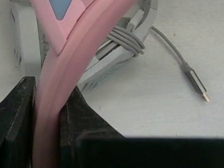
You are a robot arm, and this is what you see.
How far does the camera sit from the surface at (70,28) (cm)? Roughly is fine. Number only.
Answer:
10
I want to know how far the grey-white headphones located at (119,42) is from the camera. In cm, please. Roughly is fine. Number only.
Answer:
34
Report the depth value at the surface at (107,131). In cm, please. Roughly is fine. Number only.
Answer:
9
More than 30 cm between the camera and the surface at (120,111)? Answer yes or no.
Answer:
Yes
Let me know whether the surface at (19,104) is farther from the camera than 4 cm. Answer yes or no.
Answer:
Yes
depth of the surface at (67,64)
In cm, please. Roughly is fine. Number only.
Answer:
10
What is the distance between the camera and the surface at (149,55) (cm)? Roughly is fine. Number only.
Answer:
43
